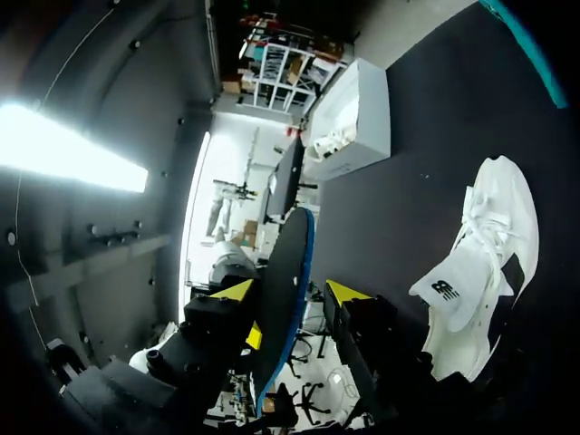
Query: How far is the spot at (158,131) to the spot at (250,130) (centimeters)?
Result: Best guess: 243.7 cm.
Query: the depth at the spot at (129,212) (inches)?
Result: About 103.7 in from the camera.
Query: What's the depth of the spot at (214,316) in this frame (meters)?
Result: Depth: 0.064 m.
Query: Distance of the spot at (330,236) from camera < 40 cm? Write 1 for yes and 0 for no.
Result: 0
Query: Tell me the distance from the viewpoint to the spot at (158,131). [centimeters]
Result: 307.2 cm or so.
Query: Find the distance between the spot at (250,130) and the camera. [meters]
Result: It's about 4.720 m away.
